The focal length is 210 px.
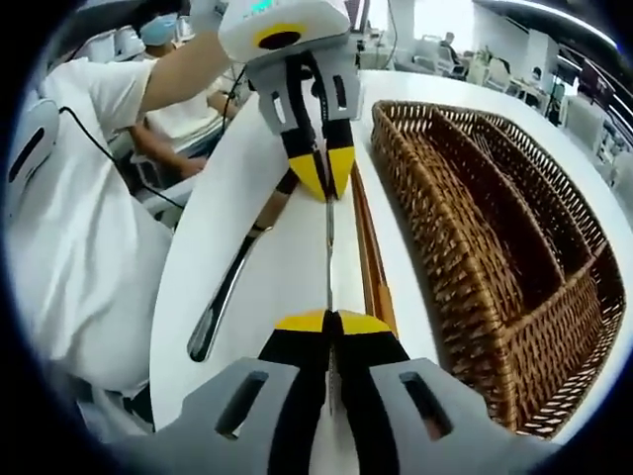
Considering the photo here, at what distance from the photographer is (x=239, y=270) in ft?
0.49

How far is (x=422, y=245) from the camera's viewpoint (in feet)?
0.47

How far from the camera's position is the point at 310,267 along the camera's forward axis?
0.15m

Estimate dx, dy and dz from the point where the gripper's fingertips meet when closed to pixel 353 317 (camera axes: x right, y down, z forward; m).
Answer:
(0.002, -0.009, -0.032)

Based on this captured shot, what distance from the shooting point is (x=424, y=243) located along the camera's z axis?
0.460ft

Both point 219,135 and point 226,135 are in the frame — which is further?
point 219,135

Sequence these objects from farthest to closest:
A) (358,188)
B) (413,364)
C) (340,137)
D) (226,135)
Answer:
(226,135), (358,188), (340,137), (413,364)

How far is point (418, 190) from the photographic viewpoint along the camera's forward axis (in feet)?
0.47

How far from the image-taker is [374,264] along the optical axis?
5.78 inches

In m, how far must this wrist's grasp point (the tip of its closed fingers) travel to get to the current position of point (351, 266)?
0.03

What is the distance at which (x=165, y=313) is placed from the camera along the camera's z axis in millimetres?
120

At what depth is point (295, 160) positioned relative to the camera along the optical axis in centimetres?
15.3

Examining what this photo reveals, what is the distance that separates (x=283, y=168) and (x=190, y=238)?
12.8 cm

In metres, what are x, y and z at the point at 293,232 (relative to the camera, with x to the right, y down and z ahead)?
(-0.028, 0.007, 0.172)

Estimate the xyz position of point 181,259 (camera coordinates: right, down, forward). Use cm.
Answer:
(-13.2, 3.2, 15.4)

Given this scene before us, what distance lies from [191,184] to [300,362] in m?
0.44

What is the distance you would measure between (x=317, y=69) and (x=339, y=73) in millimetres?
15

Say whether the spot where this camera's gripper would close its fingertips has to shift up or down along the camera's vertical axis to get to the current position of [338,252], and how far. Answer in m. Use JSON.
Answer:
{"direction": "up", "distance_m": 0.034}

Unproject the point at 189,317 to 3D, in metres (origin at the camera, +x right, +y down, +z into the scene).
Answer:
(-0.104, 0.070, 0.121)

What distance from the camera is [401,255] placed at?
0.15 meters

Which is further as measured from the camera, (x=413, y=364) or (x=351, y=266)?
(x=351, y=266)

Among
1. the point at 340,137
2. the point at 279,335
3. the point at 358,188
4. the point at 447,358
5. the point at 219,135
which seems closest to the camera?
the point at 279,335

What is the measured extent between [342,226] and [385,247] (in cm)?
3.9

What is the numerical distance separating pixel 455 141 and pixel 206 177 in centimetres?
30.3

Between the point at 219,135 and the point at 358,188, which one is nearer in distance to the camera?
the point at 358,188

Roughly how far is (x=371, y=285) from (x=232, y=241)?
11.8 cm

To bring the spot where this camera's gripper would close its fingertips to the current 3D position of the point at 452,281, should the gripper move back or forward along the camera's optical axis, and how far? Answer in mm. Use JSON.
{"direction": "back", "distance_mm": 23}
